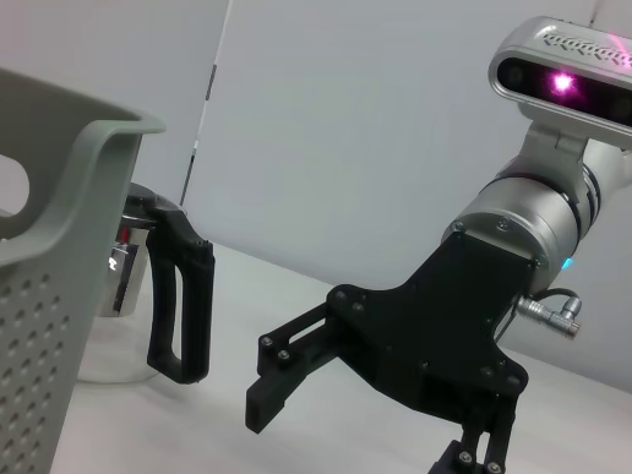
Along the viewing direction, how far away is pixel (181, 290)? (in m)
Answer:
~0.506 m.
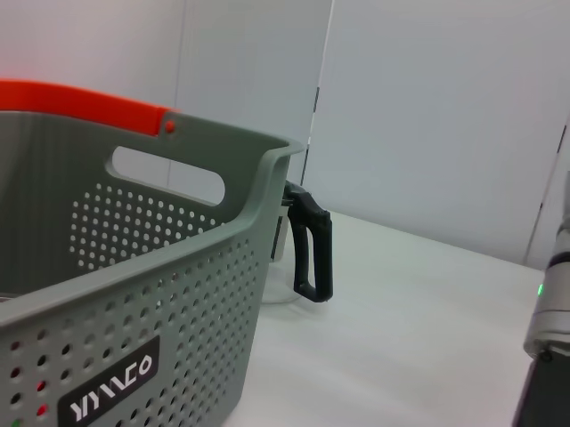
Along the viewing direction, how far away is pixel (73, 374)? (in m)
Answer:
~0.205 m.
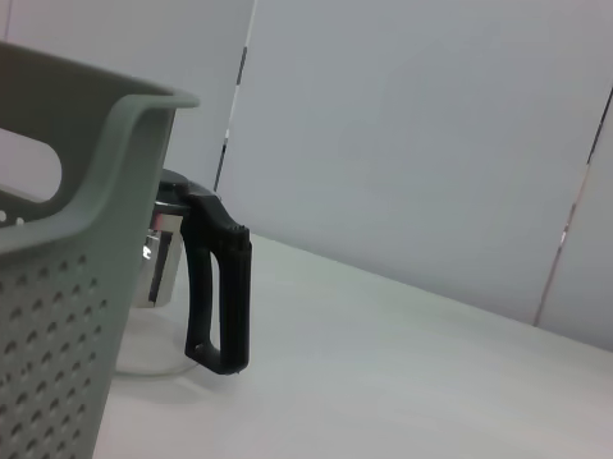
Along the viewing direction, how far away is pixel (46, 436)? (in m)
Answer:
~0.259 m.
